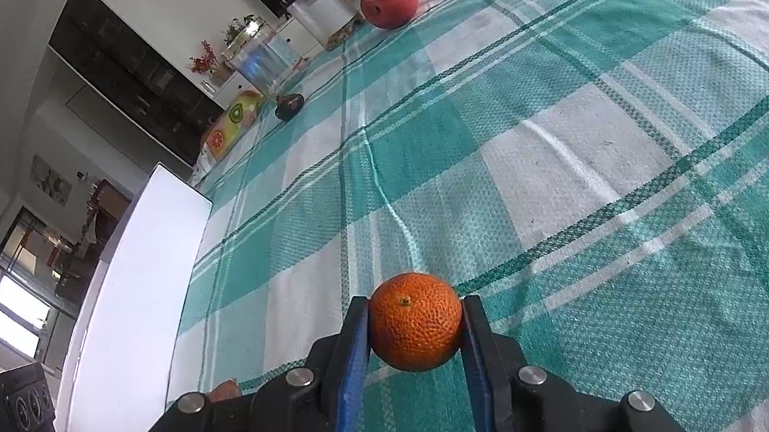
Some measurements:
Q1. If the items were listed from top to bottom as they appear in the image, would the dark small fruit at [287, 104] come before the small orange at [412, 310]?
A1. yes

Q2. If I nudge the small orange at [412, 310] closer to the dark small fruit at [287, 104], which way does it travel in the photo, right or left?
A2. left

Q3. If objects were handed over in order from the top of the image to the bottom, which of the red apple at [389, 0] or the small orange at [412, 310] would be handed over last?
A3. the small orange

Q4. If a second camera were placed far out along the first camera's view direction, facing back at it, which object would it see as closer, the small orange at [412, 310] or the red apple at [389, 0]?
A4. the red apple

Q5. Suppose the image is rotated 180 degrees. Which of the dark small fruit at [287, 104] or the red apple at [389, 0] would end up nearer the top edge?
A5. the dark small fruit

Q6. Suppose a depth sensor's output is colored so far things are bright and near things are dark. Which of the dark small fruit at [287, 104] or the small orange at [412, 310] shows up darker?
A6. the small orange

